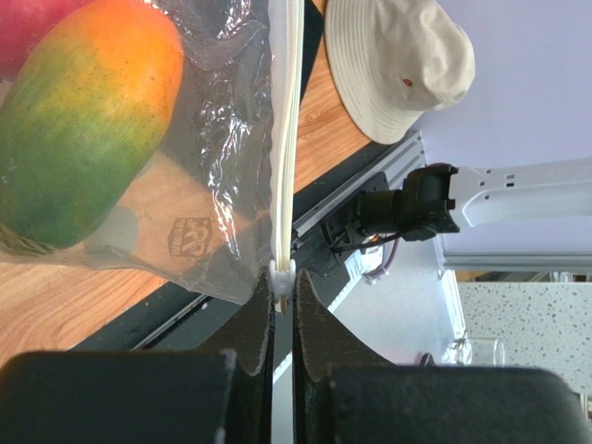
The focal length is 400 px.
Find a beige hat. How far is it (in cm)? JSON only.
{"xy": [398, 60], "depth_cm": 55.2}
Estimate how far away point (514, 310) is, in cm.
226.3
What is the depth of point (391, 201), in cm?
54.3
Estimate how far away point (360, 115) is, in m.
0.61
